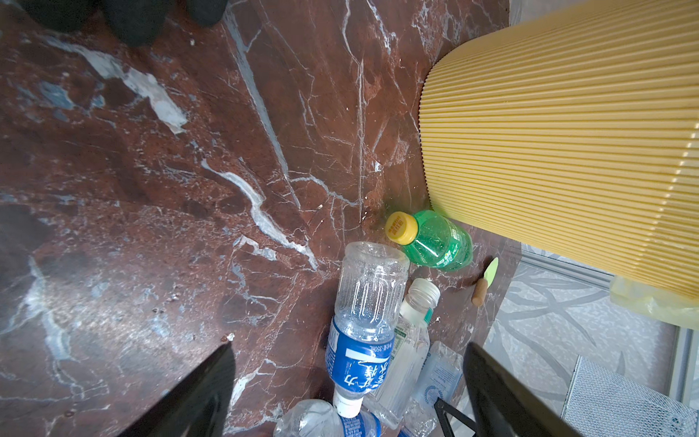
object width the yellow cap (centimetres): 3.2
the yellow lattice bin camera range (centimetres): 19.0
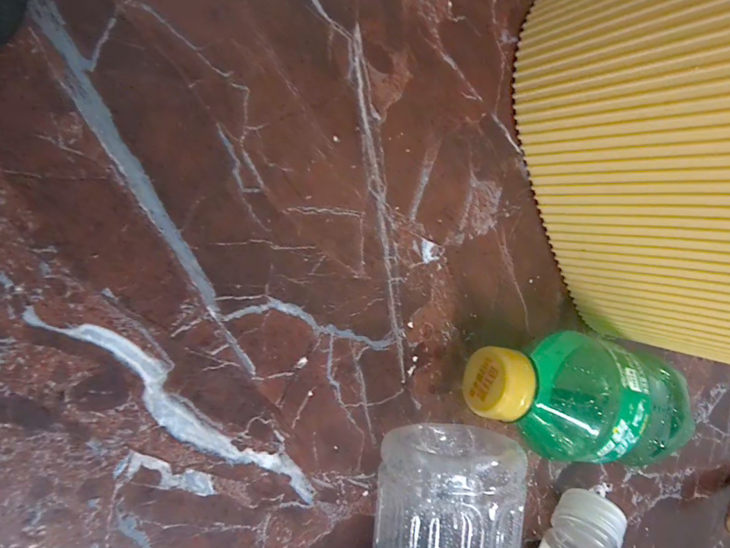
the yellow cap camera range (centimetres): 25.9
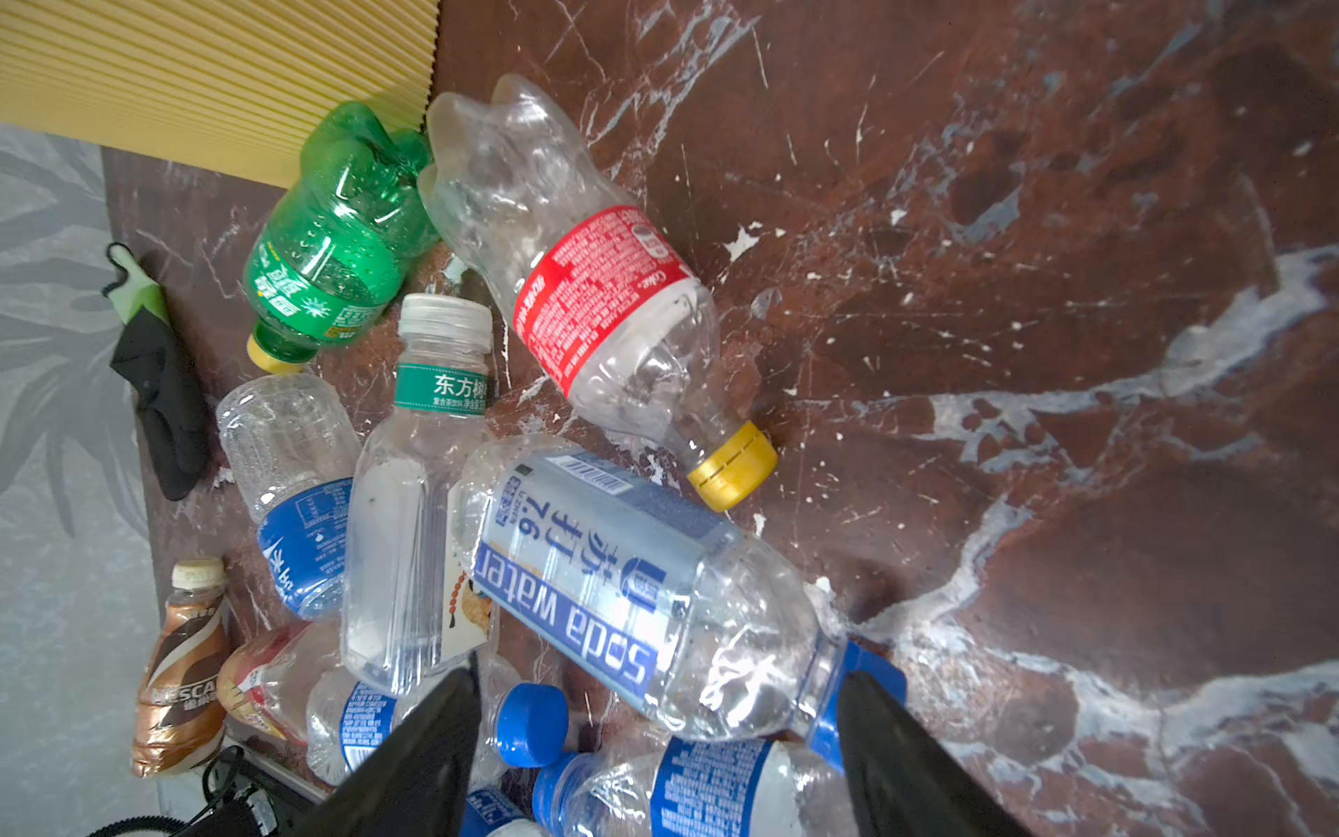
the soda bottle seen at <602, 298> camera range (centimetres): 14.3
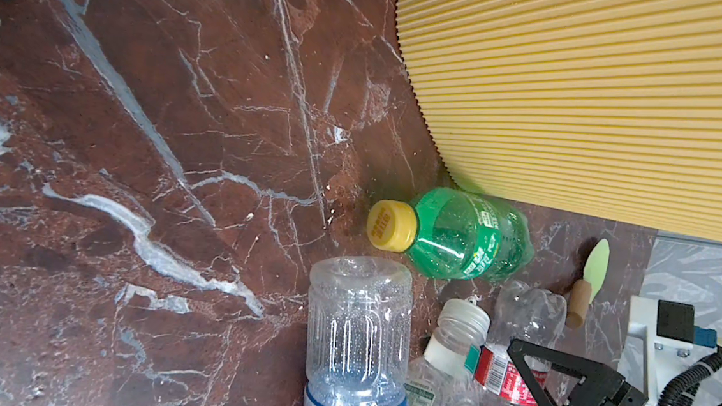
the yellow cap seen at <390, 218> camera range (centimetres): 26.7
